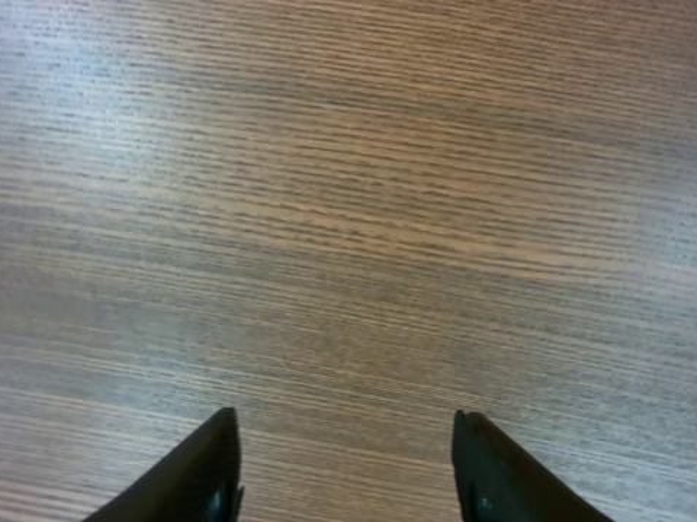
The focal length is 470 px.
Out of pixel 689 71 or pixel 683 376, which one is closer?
pixel 689 71

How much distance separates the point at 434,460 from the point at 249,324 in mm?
95

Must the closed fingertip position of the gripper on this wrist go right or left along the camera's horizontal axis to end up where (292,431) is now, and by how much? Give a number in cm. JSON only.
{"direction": "left", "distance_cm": 2.5}

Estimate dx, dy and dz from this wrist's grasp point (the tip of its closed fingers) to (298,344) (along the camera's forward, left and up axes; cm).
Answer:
(9.3, 2.1, 0.1)

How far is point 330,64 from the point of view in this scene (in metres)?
0.17

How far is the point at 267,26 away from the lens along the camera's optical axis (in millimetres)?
165

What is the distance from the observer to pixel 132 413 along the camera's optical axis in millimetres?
199

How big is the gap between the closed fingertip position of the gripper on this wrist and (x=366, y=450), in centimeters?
10.9

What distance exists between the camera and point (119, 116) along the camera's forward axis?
0.17 metres

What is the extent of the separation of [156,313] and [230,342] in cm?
3.2

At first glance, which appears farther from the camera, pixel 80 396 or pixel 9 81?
pixel 80 396

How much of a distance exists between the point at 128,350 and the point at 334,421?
89 millimetres

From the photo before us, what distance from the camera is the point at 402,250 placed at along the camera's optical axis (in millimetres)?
178

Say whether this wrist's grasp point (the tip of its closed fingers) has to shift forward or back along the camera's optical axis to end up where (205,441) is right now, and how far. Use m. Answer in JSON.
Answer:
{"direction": "back", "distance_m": 0.019}

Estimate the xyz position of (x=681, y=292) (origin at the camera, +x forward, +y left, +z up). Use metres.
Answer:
(0.173, -0.125, -0.012)

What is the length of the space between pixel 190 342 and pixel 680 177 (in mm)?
195

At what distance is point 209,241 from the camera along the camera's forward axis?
0.18 m

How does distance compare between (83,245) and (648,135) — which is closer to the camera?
(648,135)

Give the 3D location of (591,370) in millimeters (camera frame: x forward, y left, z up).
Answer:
(182, -95, -43)

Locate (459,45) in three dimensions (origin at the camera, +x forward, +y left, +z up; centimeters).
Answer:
(16.2, -3.9, 7.5)

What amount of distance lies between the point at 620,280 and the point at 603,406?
5.2 centimetres

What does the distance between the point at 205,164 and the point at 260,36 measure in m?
0.05

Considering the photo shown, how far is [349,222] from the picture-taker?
0.18 meters

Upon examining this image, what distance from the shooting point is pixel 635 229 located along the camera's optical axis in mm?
170

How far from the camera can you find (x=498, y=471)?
0.07 metres
